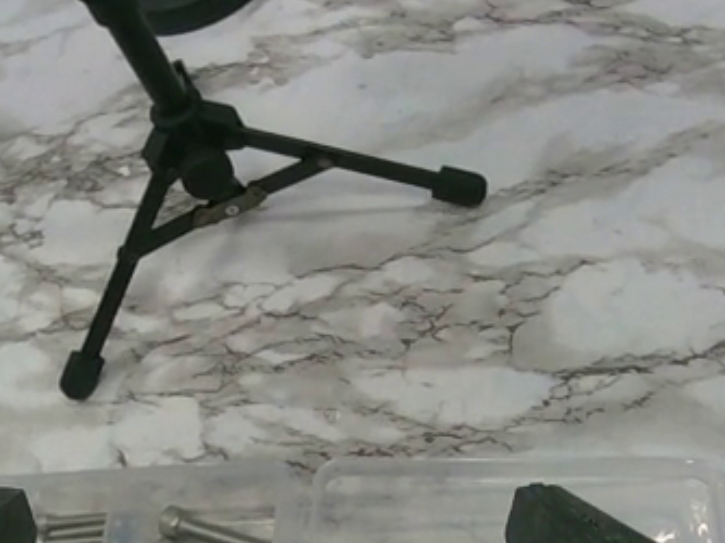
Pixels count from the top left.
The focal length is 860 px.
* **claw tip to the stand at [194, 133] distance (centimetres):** 23.7
